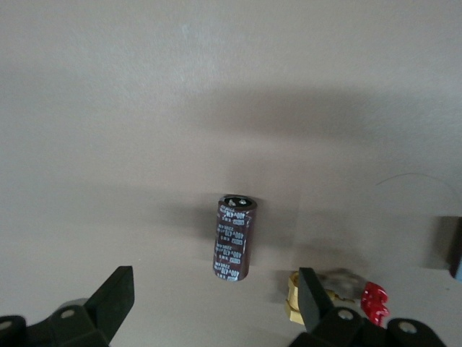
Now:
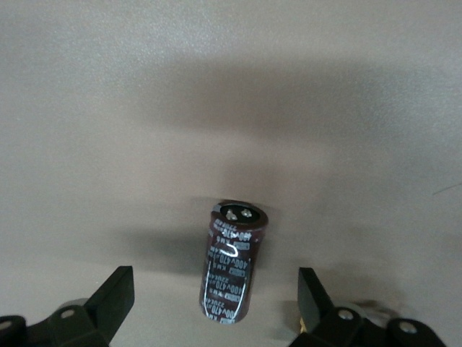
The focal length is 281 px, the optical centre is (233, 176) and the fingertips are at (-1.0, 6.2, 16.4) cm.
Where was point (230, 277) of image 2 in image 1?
[232, 245]
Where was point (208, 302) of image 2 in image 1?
[218, 265]
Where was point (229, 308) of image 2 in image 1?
[233, 269]
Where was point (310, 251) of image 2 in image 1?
[292, 230]
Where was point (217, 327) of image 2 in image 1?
[225, 285]
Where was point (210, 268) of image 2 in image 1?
[218, 240]
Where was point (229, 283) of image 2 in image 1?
[232, 250]
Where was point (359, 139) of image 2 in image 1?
[331, 143]
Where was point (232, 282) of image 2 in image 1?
[234, 249]
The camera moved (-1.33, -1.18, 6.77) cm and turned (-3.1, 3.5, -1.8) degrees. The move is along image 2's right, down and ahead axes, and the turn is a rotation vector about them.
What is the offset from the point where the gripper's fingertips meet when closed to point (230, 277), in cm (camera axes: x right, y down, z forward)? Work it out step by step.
Match in image 1: (232, 245)
Lens distortion: small
Corrected for the turn = (232, 245) rotated by (3.1, -3.5, 1.8) degrees = (213, 229)
Shift in y = 229 - 277 = -48 px
Pixels from centre = 229 - 176 = 53 px
Depth = (focal length * move down - pixels from centre * move ahead) / shift = (281 * (-1.18) - 53 * 6.77) / (-48) = (-331.58 - 358.81) / (-48) = -690.39 / (-48) = 14.4 cm
Right of the camera = (x - centre x) * depth / focal length = (230 - 233) * 14.4 / 281 = -0.2 cm
Down from the camera = (y - centre y) * depth / focal length = (277 - 176) * 14.4 / 281 = 5.2 cm
Offset = (right, down, depth) - fingertips = (-0.2, 5.2, 14.4) - (-1.0, 6.2, 16.4) = (0.8, -1.0, -2.0) cm
Between the fingers? maybe
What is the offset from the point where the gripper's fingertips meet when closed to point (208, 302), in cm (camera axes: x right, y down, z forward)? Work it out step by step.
Match in image 1: (218, 265)
Lens distortion: small
Corrected for the turn = (218, 265) rotated by (3.1, -3.5, 1.8) degrees = (199, 248)
Shift in y = 248 - 302 = -54 px
Pixels from centre = 248 - 176 = 72 px
Depth = (focal length * move down - pixels from centre * move ahead) / shift = (281 * (-1.18) - 72 * 6.77) / (-54) = (-331.58 - 487.44) / (-54) = -819.02 / (-54) = 15.2 cm
Right of the camera = (x - centre x) * depth / focal length = (208 - 233) * 15.2 / 281 = -1.4 cm
Down from the camera = (y - centre y) * depth / focal length = (302 - 176) * 15.2 / 281 = 6.8 cm
Offset = (right, down, depth) - fingertips = (-1.4, 6.8, 15.2) - (-1.0, 6.2, 16.4) = (-0.4, 0.6, -1.2) cm
Between the fingers? yes
